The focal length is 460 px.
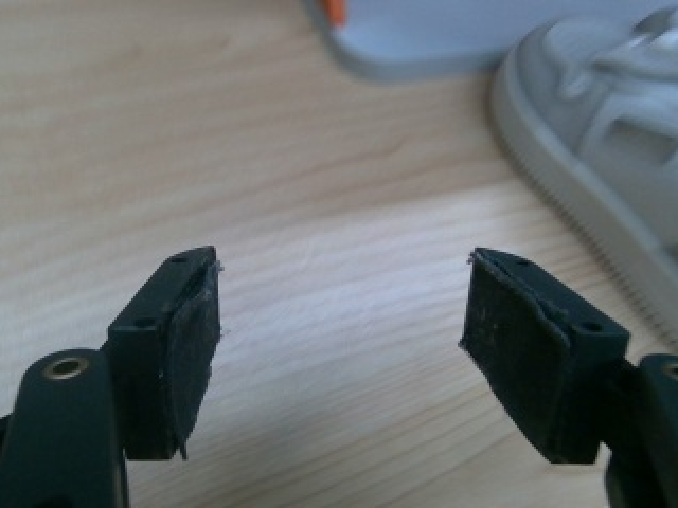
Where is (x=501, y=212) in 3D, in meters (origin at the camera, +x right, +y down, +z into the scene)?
(0.064, -0.016, 0.188)

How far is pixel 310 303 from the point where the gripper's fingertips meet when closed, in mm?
40

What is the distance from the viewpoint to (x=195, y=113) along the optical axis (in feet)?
0.632

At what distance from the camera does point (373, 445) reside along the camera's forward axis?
0.429 ft

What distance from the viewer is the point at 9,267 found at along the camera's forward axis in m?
0.141

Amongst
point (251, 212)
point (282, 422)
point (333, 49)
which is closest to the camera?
point (282, 422)

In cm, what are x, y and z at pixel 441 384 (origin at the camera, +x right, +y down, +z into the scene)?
(3.1, 4.0, 14.4)

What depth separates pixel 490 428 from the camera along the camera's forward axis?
0.456 feet

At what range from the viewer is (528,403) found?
0.264ft

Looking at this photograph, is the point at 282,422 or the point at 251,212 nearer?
the point at 282,422

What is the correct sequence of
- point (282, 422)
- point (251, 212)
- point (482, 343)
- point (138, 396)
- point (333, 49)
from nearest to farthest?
point (138, 396)
point (482, 343)
point (282, 422)
point (251, 212)
point (333, 49)

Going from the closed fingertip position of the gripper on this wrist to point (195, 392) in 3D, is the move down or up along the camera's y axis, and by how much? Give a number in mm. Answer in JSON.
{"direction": "down", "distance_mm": 17}

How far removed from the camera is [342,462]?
0.127 metres

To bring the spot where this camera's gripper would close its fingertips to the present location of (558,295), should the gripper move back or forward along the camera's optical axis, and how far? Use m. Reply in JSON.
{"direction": "back", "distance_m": 0.032}

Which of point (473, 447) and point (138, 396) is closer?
point (138, 396)

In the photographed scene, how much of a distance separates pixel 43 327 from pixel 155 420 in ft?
0.291

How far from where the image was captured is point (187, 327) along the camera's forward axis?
7.6cm

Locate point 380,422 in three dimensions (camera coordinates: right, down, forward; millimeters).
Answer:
(12, 49, 134)

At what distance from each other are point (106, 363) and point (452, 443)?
0.341ft

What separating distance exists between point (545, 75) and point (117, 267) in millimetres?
178

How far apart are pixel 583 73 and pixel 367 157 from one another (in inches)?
3.32

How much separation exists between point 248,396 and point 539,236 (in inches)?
4.93

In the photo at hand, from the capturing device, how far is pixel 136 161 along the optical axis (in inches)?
6.82

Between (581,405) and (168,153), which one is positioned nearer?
(581,405)

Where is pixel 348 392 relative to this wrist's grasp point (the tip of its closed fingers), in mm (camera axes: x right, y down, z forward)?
(3, 34, 24)

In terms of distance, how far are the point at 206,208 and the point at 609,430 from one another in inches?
5.40

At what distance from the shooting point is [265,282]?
154 millimetres
